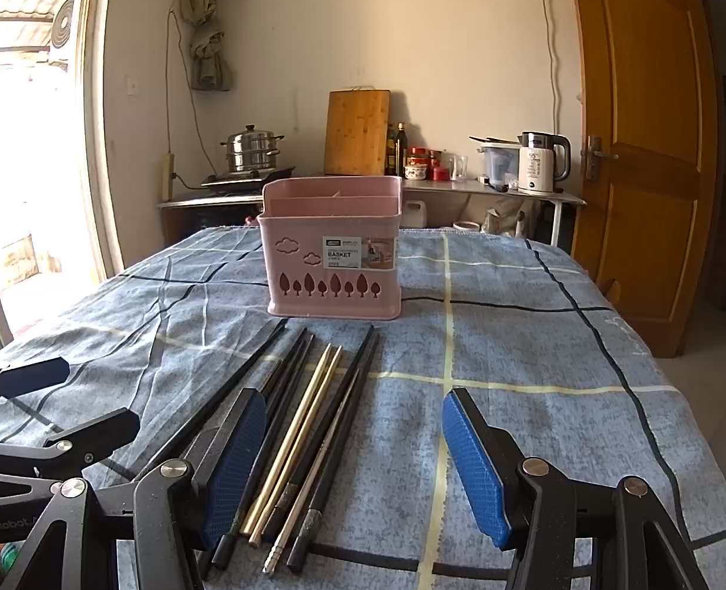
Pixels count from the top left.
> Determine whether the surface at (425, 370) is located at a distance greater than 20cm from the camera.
yes
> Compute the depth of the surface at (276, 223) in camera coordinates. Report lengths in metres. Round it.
0.36m
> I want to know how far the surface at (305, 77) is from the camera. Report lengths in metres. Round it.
1.63m
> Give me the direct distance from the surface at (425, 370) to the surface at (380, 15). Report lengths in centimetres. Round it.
185cm
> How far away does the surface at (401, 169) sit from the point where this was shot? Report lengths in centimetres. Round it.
167cm
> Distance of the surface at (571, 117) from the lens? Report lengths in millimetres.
1424mm
